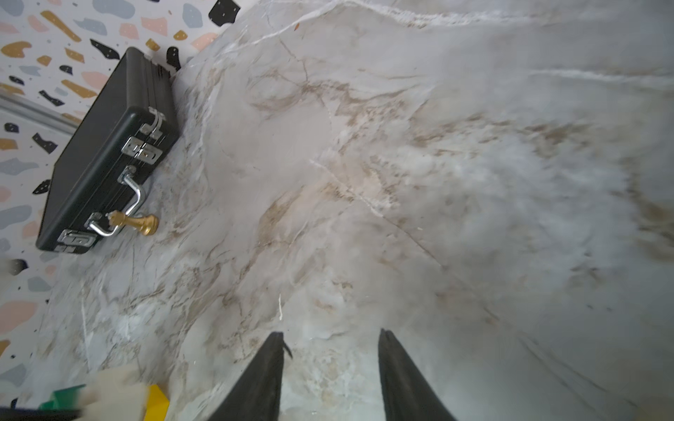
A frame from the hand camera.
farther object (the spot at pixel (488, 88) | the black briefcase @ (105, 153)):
the black briefcase @ (105, 153)
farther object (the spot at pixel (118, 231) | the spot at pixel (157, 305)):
the spot at pixel (118, 231)
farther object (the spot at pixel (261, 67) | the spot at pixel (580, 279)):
the spot at pixel (261, 67)
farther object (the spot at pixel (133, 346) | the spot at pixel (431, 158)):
the spot at pixel (133, 346)
